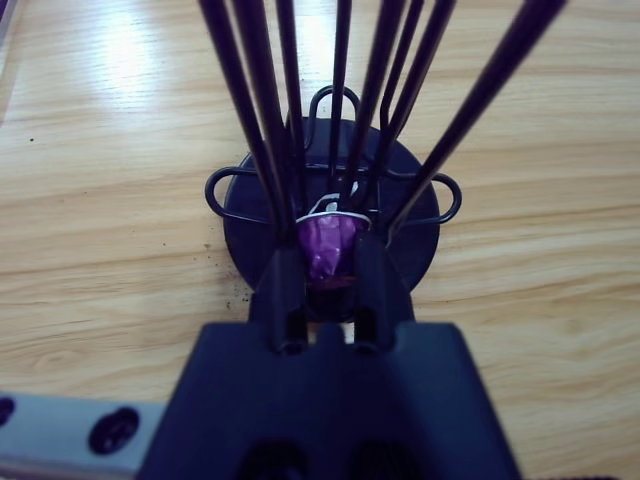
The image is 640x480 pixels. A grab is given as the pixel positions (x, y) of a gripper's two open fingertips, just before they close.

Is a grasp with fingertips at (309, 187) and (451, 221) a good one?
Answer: No

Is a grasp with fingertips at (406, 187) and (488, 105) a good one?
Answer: No

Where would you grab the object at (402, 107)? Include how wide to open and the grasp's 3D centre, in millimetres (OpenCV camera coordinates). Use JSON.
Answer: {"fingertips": [[358, 120], [430, 140]], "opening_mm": 28, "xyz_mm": [25, -47, 112]}

